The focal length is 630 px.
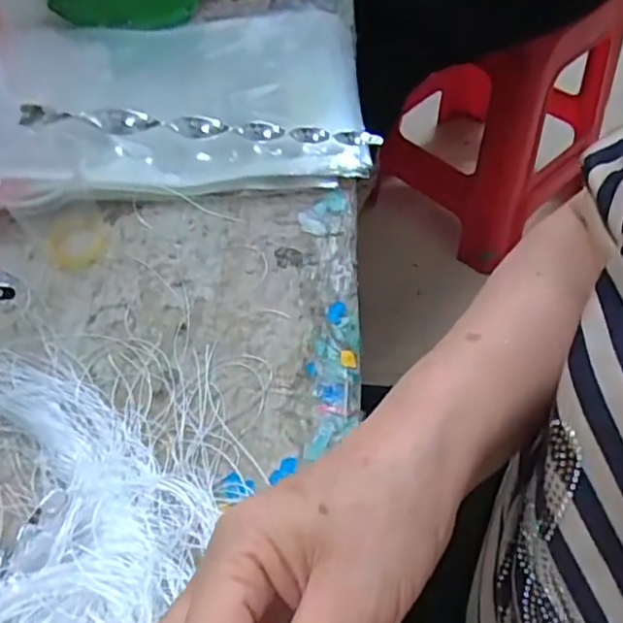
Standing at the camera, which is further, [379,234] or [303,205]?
[379,234]

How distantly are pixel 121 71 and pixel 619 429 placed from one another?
599 millimetres

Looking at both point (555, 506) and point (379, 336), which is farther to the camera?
point (379, 336)

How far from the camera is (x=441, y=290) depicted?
1202mm

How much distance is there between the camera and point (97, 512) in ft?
1.08

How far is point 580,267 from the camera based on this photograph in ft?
1.01

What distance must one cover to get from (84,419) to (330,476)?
0.22 m

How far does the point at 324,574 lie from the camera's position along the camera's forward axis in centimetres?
18.9

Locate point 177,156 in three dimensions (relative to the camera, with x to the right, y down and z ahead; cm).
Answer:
(-10.8, -12.4, 50.3)

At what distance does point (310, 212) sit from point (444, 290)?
0.78 metres

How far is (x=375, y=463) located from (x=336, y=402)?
6.76 inches

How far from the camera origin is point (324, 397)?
38.1cm

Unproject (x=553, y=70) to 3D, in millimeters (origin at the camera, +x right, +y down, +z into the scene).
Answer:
(363, -362, 939)

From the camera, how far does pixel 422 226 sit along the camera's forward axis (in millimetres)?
1217

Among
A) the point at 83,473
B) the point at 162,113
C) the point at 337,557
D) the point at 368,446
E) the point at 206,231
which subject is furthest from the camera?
the point at 162,113

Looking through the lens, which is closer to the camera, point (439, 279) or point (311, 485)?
point (311, 485)

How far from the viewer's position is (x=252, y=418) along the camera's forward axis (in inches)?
14.75

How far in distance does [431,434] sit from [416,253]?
103.2cm

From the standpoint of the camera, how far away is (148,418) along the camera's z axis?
1.235 feet

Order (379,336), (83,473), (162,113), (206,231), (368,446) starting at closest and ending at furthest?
(368,446) < (83,473) < (206,231) < (162,113) < (379,336)

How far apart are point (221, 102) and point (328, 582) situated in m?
0.57

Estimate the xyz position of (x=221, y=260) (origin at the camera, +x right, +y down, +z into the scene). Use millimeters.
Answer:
(-64, -36, 446)

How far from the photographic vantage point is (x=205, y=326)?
41.7 cm
